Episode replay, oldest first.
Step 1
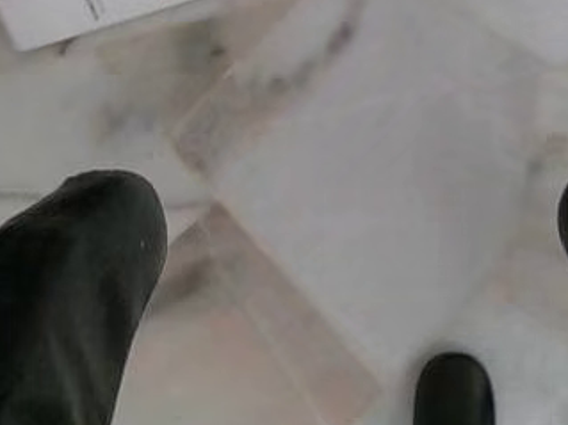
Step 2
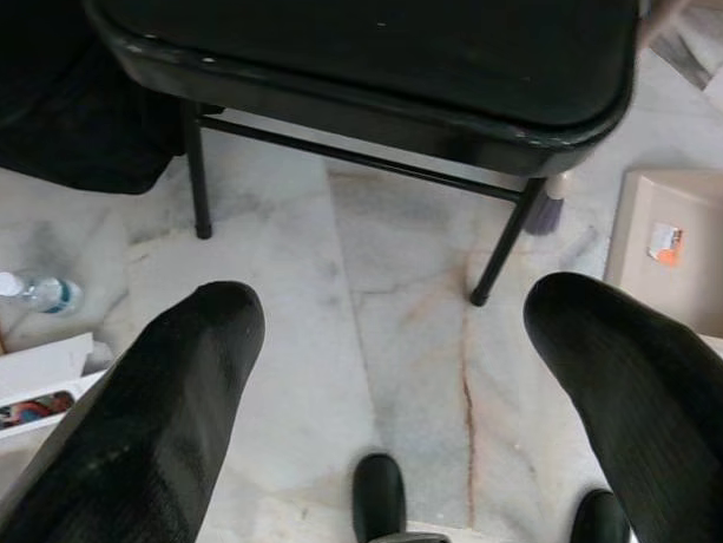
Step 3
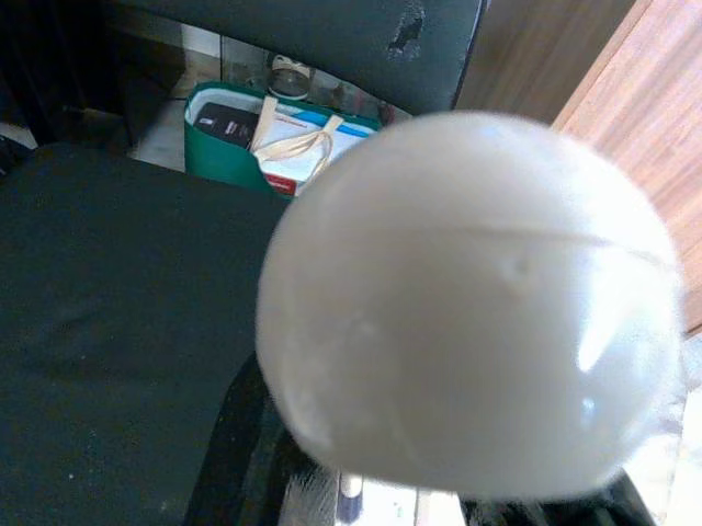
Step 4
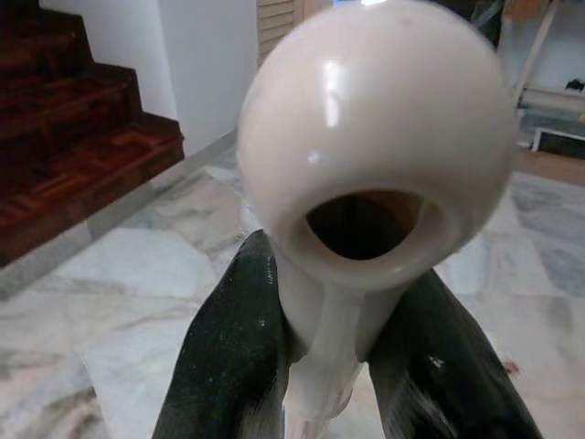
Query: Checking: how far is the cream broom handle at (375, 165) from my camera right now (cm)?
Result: Roughly 5.1 centimeters from the viewpoint.
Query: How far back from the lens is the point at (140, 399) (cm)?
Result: Around 83.5 centimeters.
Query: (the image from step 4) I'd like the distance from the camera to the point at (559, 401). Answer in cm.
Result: Roughly 83.7 centimeters.
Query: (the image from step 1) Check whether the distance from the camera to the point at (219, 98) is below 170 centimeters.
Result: yes
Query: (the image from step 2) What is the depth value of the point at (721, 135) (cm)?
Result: Estimated at 79.3 centimeters.
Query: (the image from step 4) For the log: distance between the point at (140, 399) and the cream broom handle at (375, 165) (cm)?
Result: Close to 95.6 centimeters.
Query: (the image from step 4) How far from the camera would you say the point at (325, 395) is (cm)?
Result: That's 9.3 centimeters.
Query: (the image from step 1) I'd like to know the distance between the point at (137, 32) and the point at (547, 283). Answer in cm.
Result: 46.4 centimeters or so.
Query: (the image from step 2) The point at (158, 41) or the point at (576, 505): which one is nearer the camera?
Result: The point at (158, 41) is in front.
